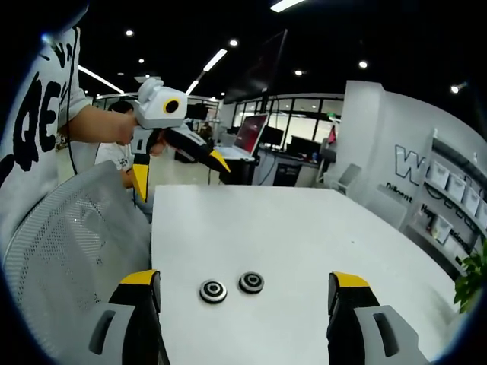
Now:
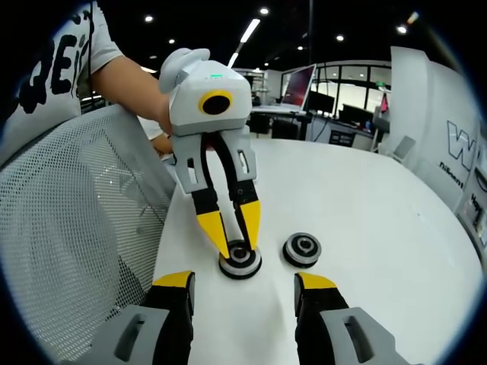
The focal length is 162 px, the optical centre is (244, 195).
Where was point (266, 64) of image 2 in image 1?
[223, 93]
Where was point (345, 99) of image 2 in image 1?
[294, 130]
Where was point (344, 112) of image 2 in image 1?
[292, 145]
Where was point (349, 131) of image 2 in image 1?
[296, 164]
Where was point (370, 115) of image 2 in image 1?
[317, 146]
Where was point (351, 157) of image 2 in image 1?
[292, 197]
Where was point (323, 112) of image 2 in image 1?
[271, 145]
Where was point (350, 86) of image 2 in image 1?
[301, 117]
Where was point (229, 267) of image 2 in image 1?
[208, 297]
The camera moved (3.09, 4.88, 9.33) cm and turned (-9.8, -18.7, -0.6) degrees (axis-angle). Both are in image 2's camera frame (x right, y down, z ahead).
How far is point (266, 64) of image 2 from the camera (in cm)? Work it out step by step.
Match in image 1: (223, 93)
Lens distortion: too large to triangulate
Estimated depth ≈ 354.5 cm
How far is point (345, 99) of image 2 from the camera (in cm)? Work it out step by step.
Match in image 1: (294, 130)
Lens distortion: too large to triangulate
Estimated depth ≈ 275.8 cm
